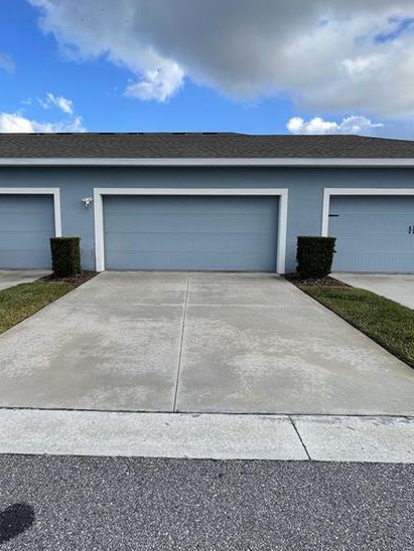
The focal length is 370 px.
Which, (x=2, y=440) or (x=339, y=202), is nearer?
(x=2, y=440)

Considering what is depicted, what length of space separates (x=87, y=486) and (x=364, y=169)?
9101 mm

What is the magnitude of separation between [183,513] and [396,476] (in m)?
1.29

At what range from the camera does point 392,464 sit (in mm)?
2441

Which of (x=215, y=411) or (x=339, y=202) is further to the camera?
(x=339, y=202)

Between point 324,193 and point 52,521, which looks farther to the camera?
point 324,193

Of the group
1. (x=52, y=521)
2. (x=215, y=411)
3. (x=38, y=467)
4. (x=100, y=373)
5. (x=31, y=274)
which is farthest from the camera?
(x=31, y=274)

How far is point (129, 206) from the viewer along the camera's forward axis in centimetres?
929

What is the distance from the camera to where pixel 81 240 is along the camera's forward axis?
9.26 m

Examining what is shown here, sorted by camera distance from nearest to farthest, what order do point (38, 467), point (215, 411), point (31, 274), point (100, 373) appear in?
point (38, 467) < point (215, 411) < point (100, 373) < point (31, 274)

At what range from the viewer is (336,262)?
9.57m

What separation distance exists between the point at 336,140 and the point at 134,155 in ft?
21.3

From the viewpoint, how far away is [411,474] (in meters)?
2.36

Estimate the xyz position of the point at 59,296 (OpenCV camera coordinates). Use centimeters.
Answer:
(-270, 36, 671)

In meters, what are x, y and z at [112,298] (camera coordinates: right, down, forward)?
(-1.71, 0.39, 6.59)

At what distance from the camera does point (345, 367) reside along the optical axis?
3.87m

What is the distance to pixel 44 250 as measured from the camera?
9.45m

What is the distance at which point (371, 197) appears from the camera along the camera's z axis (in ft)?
30.4

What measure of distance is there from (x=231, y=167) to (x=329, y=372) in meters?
6.38

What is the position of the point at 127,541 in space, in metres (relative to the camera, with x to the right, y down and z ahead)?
(-0.38, 1.25, 1.83)

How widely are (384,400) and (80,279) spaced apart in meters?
6.84

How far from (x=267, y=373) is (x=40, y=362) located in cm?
231

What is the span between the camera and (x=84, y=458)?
2.39 meters
